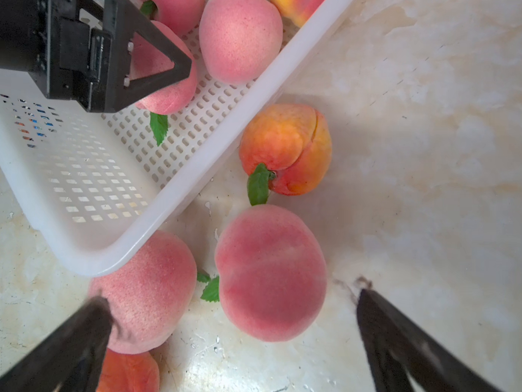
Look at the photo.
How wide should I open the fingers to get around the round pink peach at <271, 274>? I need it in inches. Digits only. 2.8
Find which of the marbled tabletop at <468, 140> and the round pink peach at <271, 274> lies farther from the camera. marbled tabletop
